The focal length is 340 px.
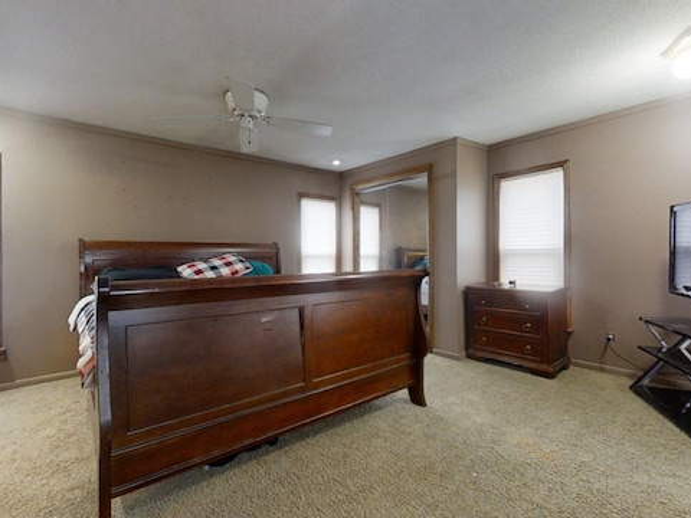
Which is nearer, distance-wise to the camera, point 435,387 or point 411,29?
point 411,29

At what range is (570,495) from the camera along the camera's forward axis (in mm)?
1701

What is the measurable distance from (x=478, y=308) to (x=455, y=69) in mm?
2348

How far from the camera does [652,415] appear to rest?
8.36 feet

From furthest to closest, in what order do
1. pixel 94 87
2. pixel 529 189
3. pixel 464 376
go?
1. pixel 529 189
2. pixel 464 376
3. pixel 94 87

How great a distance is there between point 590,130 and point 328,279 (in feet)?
10.3

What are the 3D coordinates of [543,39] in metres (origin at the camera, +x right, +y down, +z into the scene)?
(1.18, -1.32, 2.15)

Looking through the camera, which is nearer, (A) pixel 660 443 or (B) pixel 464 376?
(A) pixel 660 443

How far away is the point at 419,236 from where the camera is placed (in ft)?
14.9

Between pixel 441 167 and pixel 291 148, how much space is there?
1.77 meters

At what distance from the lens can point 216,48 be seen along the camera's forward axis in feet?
6.76

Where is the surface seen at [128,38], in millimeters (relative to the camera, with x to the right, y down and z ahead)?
(-1293, -1310, 1922)

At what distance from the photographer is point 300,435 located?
2.16 metres

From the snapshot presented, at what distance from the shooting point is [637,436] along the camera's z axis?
2.26 metres

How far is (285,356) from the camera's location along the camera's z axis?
6.26ft

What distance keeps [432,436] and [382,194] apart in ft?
11.4

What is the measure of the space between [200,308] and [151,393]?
42 centimetres

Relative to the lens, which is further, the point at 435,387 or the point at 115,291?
the point at 435,387

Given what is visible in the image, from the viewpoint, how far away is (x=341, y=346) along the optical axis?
2197 mm

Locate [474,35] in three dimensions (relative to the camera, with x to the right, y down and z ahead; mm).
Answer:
(747, -1321, 2070)

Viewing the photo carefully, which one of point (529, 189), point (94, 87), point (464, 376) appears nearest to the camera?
point (94, 87)

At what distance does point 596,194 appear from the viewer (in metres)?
3.45

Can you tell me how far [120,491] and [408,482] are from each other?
133cm
